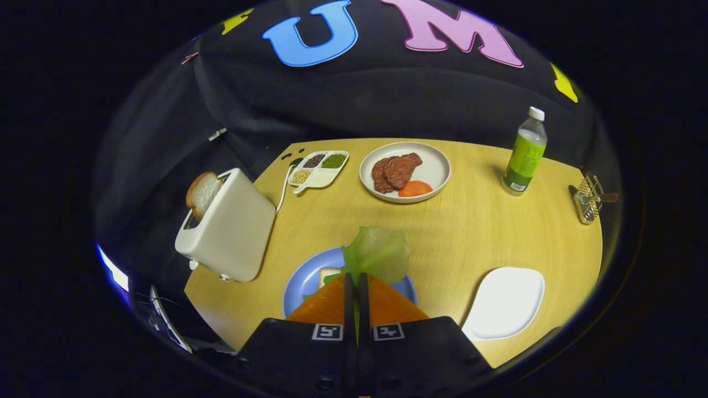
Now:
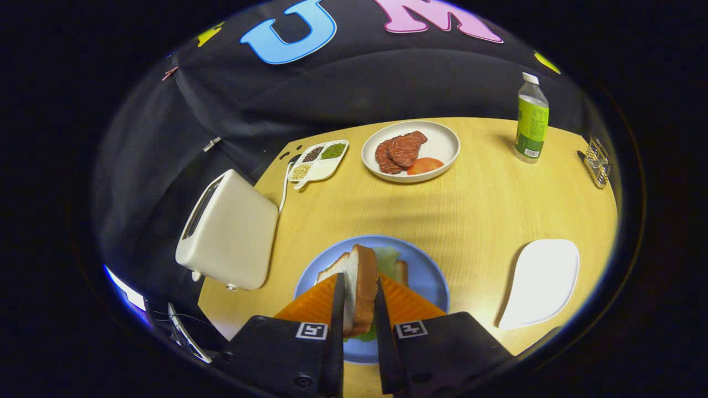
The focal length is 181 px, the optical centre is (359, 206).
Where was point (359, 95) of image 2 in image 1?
[367, 109]
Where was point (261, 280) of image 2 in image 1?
[254, 274]
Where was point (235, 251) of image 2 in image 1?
[234, 247]
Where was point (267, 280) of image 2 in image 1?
[258, 274]
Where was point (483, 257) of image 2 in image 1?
[451, 276]
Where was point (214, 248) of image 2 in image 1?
[216, 243]
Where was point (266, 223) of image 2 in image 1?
[263, 222]
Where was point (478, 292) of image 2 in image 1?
[441, 306]
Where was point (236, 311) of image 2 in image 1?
[224, 301]
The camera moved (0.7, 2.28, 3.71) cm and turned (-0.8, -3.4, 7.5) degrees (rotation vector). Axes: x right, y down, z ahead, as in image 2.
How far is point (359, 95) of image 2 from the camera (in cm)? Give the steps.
In image 1: (367, 109)
Lens distortion: too large to triangulate
Depth: about 45.8 cm
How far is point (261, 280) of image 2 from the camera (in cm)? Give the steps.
In image 1: (254, 274)
Lens distortion: too large to triangulate
Depth: about 27.1 cm
